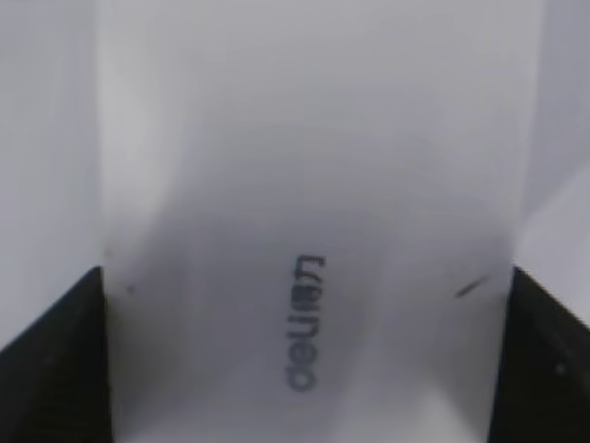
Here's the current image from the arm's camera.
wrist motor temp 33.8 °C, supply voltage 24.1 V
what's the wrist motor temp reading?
The wrist motor temp is 33.8 °C.
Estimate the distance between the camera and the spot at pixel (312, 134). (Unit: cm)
9.6cm.
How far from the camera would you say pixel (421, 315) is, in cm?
10.5cm.
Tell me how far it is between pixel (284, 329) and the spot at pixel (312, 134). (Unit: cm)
2.9cm.
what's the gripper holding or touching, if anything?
Looks like a pale, blocky deli-branded object
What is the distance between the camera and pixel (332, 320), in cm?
10.3cm.
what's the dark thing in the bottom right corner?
Probably a gripper finger
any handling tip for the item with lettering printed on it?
Use a gentle, even grip, since it's unclear how firm it is.
